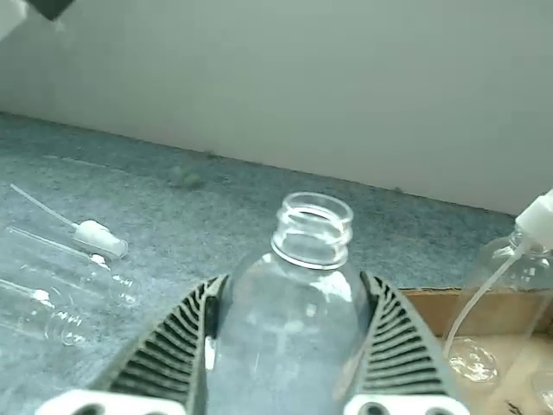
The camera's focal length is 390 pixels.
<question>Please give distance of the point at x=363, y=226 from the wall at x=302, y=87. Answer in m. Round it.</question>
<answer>0.17 m.</answer>
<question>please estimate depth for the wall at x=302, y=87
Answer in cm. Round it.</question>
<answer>44 cm.</answer>
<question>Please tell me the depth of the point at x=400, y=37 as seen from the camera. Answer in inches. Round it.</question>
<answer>15 in.</answer>
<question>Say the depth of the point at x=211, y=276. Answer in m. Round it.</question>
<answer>0.31 m.</answer>
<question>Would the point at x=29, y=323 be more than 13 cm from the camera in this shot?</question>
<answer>Yes.</answer>
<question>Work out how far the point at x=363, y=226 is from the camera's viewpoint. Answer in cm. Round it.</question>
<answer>39 cm.</answer>
